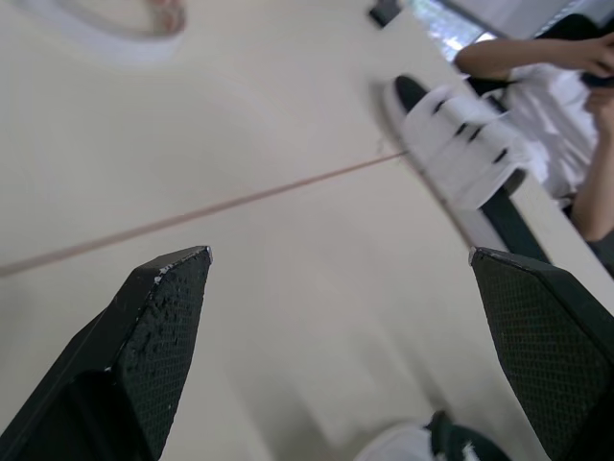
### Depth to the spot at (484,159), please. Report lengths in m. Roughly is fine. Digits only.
0.31

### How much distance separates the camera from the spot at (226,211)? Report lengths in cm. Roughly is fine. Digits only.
20

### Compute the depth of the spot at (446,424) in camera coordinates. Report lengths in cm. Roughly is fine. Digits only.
19

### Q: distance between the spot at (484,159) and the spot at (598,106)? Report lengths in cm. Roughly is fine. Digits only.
68

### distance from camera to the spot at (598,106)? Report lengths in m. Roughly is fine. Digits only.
0.78

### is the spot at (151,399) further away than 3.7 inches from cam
no

